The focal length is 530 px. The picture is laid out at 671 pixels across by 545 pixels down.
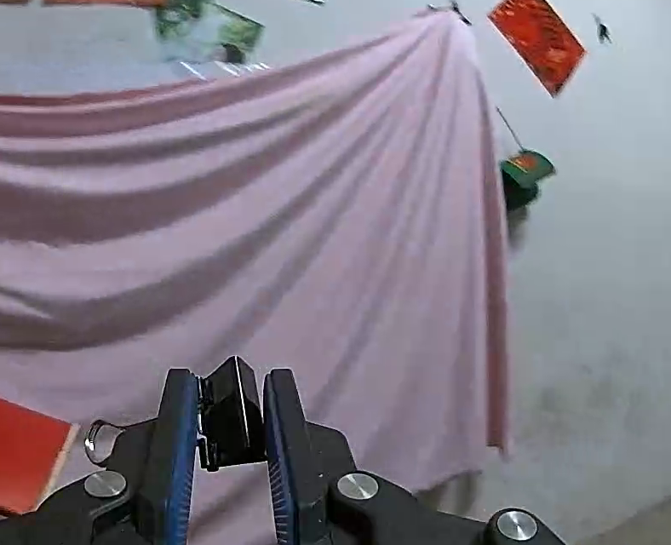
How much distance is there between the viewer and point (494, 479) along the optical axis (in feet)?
4.168

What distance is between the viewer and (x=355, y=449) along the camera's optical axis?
104.0cm

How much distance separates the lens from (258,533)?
94.9 cm

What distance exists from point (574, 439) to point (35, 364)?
1.424 metres

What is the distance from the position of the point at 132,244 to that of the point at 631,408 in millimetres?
1584

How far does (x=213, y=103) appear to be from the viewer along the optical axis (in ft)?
3.356

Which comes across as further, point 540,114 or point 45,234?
point 540,114

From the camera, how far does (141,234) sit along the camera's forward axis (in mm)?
951

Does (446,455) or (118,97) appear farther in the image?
(446,455)

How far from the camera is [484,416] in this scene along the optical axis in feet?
3.733

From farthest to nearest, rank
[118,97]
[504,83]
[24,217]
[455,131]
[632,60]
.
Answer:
[632,60] > [504,83] > [455,131] > [118,97] > [24,217]

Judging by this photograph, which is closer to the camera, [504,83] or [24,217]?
[24,217]

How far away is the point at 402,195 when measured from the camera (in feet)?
3.788

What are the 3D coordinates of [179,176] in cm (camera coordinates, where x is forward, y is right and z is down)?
(97.7, -30.2, -18.8)

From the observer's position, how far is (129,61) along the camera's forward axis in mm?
1002

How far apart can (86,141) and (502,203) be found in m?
0.937

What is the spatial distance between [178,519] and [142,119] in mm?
1009

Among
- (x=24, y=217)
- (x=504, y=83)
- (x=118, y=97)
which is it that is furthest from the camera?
(x=504, y=83)

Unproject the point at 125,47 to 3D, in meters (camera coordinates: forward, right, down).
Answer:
(0.999, -0.441, -0.495)

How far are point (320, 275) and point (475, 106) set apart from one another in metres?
0.596

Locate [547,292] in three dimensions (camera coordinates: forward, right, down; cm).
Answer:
(137.5, 59.6, 5.9)

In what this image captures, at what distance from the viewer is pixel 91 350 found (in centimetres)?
89.5

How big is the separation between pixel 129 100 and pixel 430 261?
2.363ft
